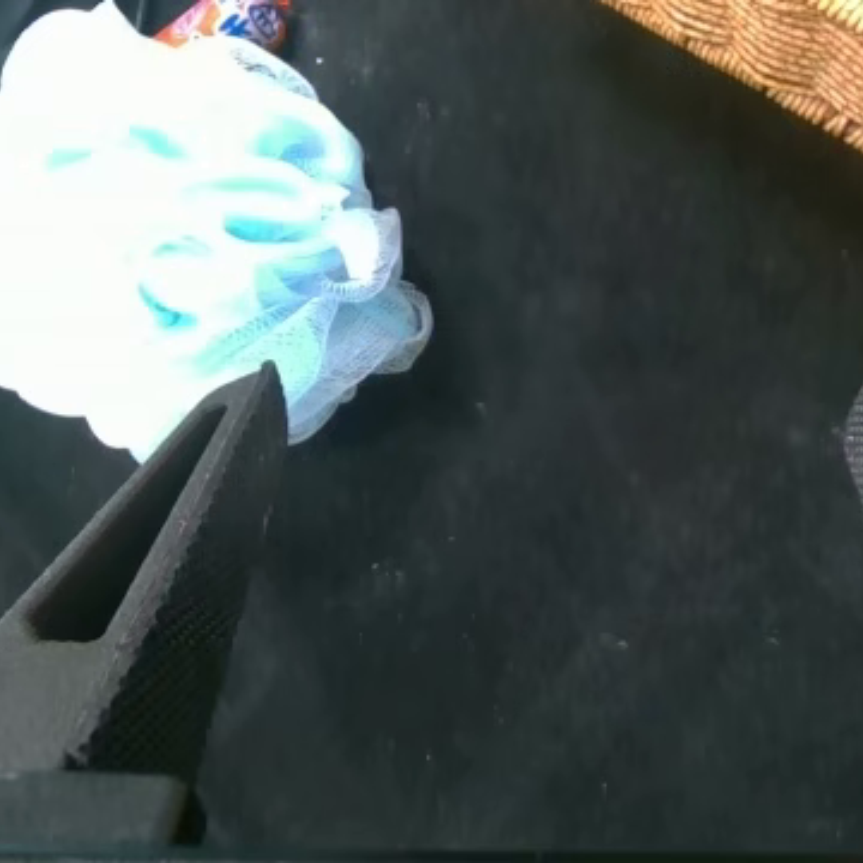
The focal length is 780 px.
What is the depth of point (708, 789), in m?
0.251
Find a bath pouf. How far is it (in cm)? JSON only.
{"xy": [152, 231], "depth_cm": 20.5}
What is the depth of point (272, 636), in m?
0.300
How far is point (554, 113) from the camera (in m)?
0.282
